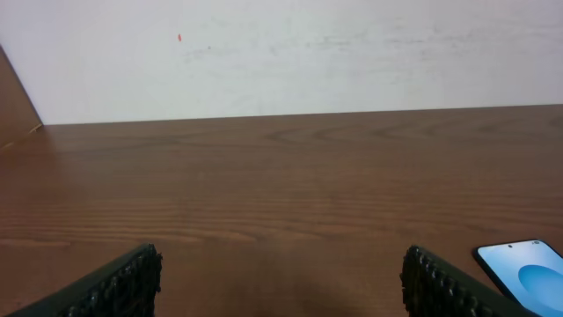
How far apart are the fingertips and the phone? Give it in cm. A rough figure will do. Answer: Roughly 29 cm.
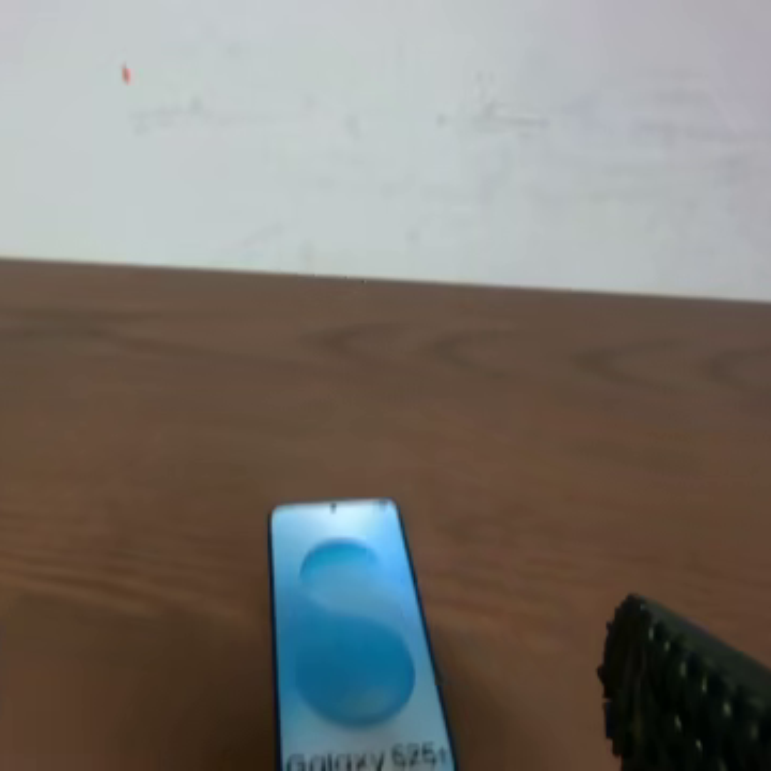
How far apart are the fingertips and the phone? Give it in cm. A rough figure will do. Answer: Roughly 24 cm.
